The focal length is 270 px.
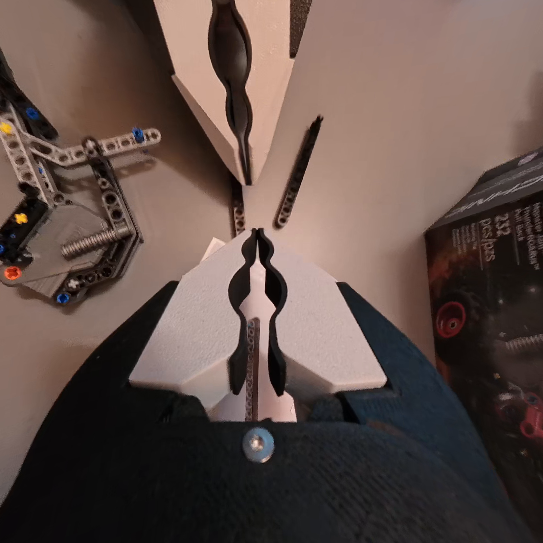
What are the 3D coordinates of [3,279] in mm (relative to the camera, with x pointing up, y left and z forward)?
(-3, 125, 121)

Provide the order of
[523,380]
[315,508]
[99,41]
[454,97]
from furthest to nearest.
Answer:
[454,97]
[99,41]
[523,380]
[315,508]

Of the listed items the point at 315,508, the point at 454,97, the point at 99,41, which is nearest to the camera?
the point at 315,508

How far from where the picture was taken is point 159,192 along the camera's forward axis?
173 mm

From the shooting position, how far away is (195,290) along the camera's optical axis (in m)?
0.090

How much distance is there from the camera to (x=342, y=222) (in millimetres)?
202

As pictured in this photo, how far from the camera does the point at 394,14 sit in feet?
0.788

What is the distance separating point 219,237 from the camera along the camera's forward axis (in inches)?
7.07

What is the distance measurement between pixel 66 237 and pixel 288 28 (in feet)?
0.476

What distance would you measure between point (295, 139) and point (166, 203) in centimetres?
10.8

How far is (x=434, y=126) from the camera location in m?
0.234

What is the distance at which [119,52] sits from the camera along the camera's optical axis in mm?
178

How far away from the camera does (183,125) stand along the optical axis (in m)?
0.182

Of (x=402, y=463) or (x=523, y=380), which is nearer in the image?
(x=402, y=463)

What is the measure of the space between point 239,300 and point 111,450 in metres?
0.063

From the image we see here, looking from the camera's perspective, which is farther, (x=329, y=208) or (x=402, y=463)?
(x=329, y=208)

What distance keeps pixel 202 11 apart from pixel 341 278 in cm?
16.7

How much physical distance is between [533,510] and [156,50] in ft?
0.920

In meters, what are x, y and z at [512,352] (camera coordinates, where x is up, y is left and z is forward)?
(-0.041, -0.127, 0.154)

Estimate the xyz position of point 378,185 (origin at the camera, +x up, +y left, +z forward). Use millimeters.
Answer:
(68, -83, 213)

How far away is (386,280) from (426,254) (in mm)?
41

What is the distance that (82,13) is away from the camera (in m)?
0.174

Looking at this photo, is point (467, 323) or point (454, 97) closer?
point (467, 323)
